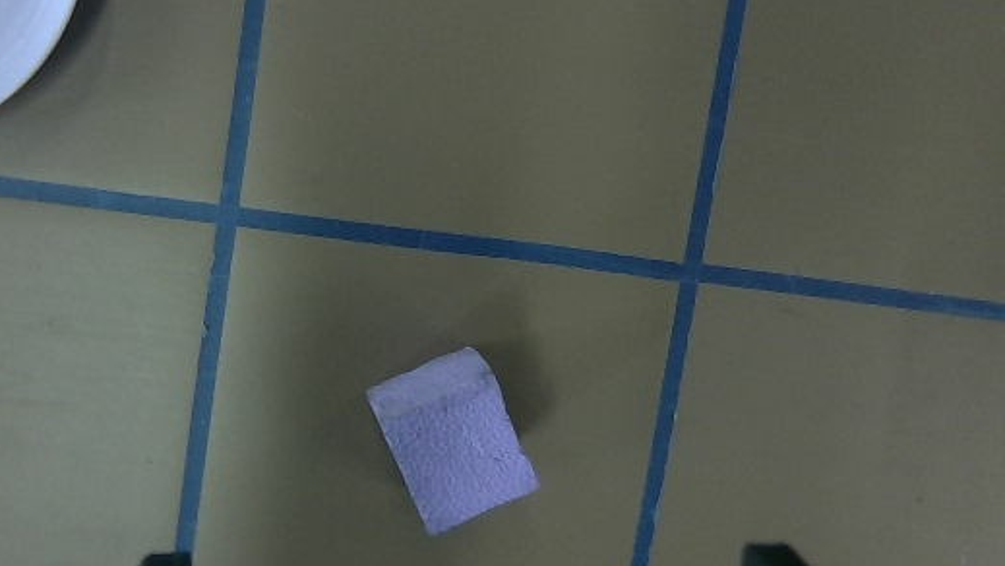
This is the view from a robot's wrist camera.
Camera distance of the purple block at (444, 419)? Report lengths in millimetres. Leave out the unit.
400
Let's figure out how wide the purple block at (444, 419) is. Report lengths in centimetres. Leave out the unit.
5.4
